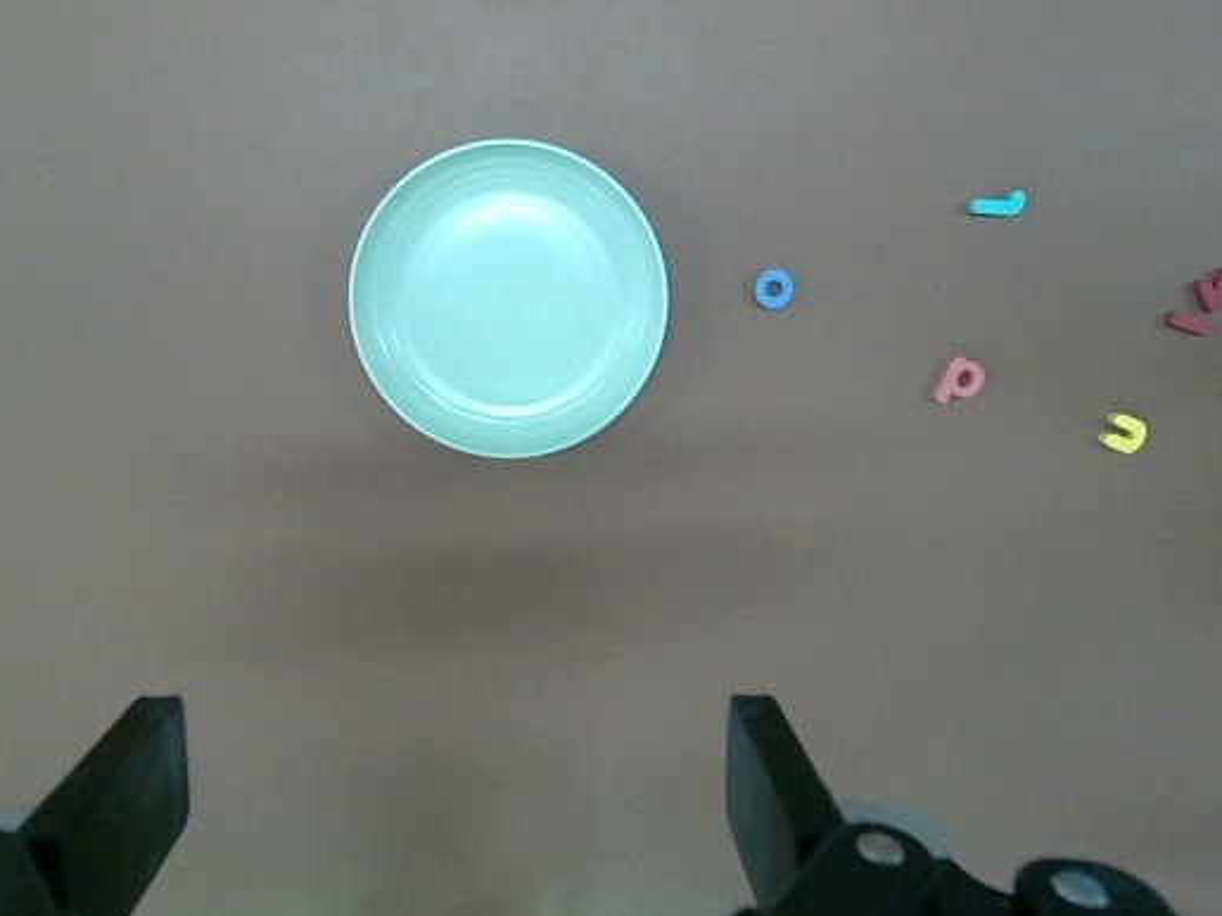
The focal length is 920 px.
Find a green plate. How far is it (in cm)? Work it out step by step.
Position in the image: (506, 264)
Edge pixels: (349, 299), (667, 299)
Span in pixels = 667 - 349 = 318 px
True span ≈ 19.6 cm
Distance from the camera = focal length × true span / span in pixels = 920 × 19.6 / 318 = 56.7 cm
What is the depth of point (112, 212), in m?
0.582
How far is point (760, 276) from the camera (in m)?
0.586
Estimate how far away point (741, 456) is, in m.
0.607
